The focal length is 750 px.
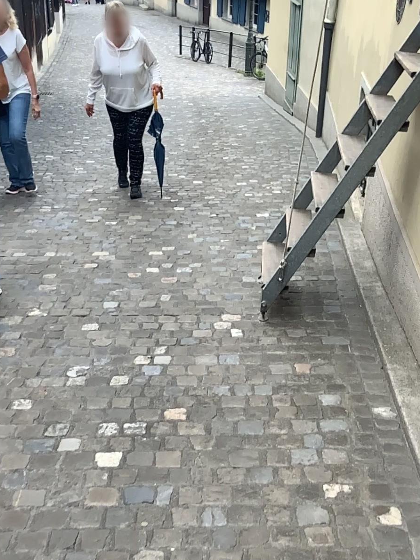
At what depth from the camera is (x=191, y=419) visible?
2798 millimetres

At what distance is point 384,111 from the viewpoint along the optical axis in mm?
3395

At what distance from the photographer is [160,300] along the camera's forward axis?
13.2 feet

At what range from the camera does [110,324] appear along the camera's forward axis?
368cm

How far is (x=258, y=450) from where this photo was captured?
258 centimetres

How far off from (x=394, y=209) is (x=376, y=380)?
1.24 meters

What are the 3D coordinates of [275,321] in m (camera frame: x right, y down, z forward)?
(0.32, 0.21, 3.71)

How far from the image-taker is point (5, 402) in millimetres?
2924

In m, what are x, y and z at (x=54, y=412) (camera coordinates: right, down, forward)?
(-0.59, 0.51, 2.85)

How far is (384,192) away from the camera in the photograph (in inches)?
165

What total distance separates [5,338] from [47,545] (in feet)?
5.21

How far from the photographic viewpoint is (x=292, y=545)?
6.86 ft

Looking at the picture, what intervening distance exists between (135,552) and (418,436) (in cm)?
113

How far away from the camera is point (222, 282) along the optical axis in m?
4.29

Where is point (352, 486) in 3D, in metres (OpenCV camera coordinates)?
(0.46, 0.67, 2.38)
